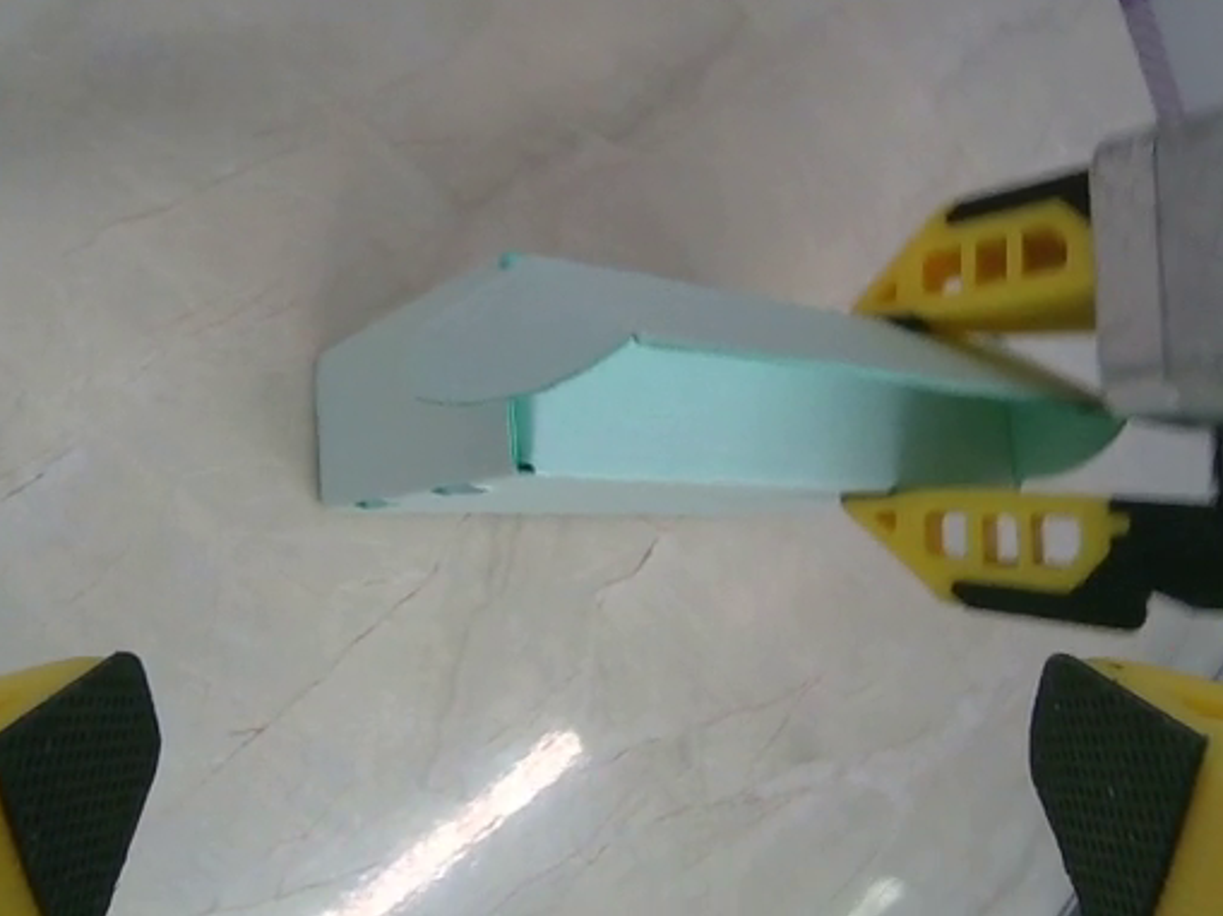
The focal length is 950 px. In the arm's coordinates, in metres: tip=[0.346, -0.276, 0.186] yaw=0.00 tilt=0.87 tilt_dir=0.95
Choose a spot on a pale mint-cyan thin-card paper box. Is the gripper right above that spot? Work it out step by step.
Pale mint-cyan thin-card paper box: at (623, 402)
Going straight down, the gripper lands at: (197, 623)
Offset right in the picture ≈ 0.046 m
Offset up in the picture ≈ 0.042 m
Picture right, in the arm's axes = (cos(yaw), sin(yaw)) = (cos(0.00), sin(0.00)) = (1.000, 0.000)
Picture up, in the arm's axes = (-sin(yaw), cos(yaw)) = (0.000, 1.000)
Move = offset right × picture right + offset up × picture up = 0.046 × (1.000, 0.000) + 0.042 × (0.000, 1.000) = (0.046, 0.042) m
Target = tip + move = (0.346, -0.276) + (0.046, 0.042) = (0.392, -0.234) m
Length of the move = √(0.046² + 0.042²) = 0.062 m
Lined up (within 0.02 m)? 0.062 ≥ 0.02, so no
